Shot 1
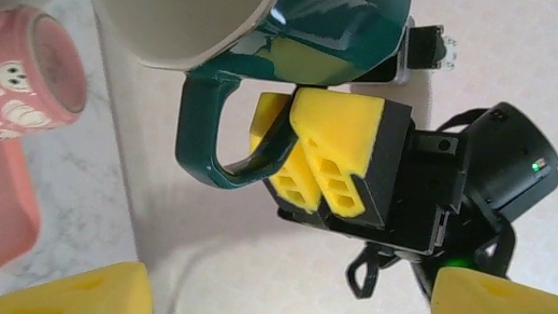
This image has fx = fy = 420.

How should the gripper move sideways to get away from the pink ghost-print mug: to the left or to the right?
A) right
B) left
A

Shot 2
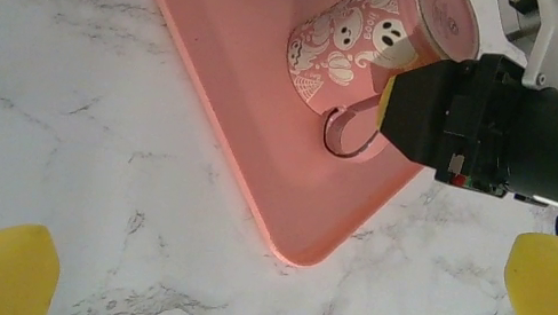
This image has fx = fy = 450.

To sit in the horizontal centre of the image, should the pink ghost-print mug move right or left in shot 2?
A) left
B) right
A

